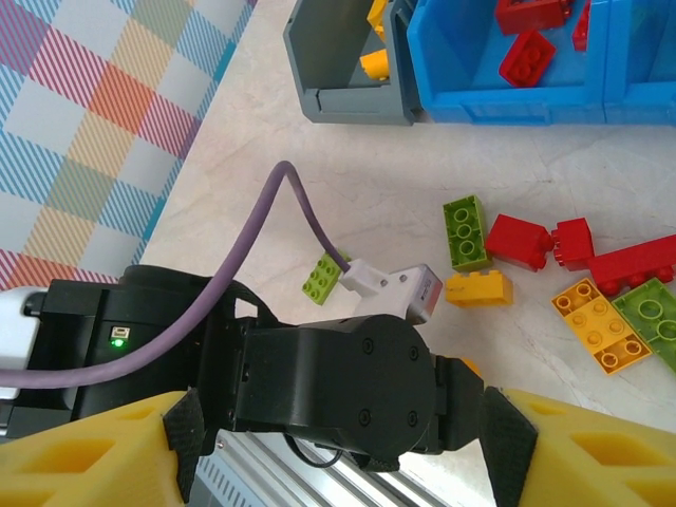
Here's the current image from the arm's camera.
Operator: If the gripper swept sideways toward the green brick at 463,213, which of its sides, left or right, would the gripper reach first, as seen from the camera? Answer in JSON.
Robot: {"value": "left"}
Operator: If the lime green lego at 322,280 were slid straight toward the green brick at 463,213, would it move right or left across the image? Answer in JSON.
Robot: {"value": "right"}
